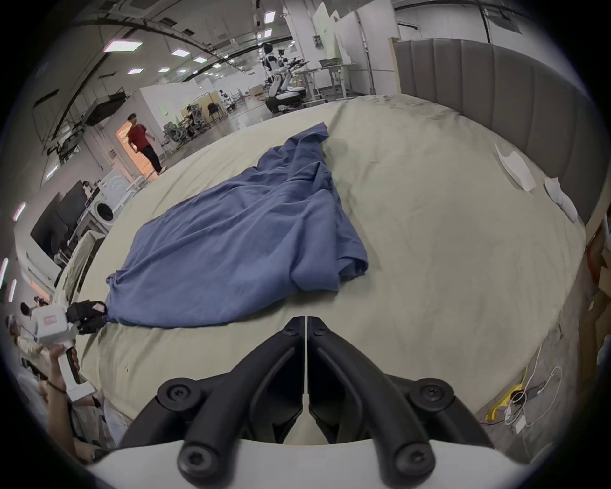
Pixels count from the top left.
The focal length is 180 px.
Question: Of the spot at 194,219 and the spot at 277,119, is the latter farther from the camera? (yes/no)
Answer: yes

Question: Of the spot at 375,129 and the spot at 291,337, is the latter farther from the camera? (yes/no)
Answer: no

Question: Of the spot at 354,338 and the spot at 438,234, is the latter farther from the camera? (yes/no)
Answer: yes

